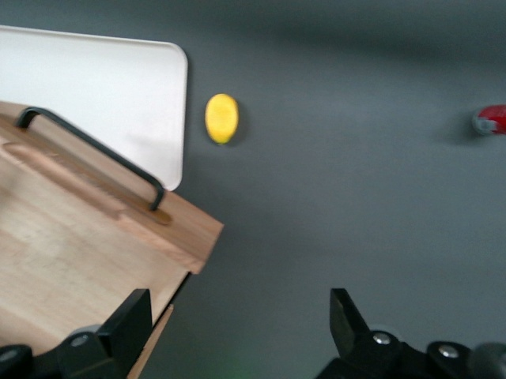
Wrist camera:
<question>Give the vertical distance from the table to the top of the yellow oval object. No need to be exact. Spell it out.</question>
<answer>four centimetres</answer>
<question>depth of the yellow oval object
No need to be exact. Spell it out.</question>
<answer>fifty-two centimetres</answer>
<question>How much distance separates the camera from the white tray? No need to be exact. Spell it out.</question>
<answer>fifty-five centimetres</answer>
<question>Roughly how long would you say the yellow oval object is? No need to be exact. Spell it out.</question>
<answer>eight centimetres</answer>
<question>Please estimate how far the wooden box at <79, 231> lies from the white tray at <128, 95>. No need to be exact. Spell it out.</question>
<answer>twenty-eight centimetres</answer>
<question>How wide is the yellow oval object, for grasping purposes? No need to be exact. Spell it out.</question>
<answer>six centimetres</answer>
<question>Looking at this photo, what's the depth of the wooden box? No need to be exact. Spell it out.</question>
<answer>thirty-nine centimetres</answer>
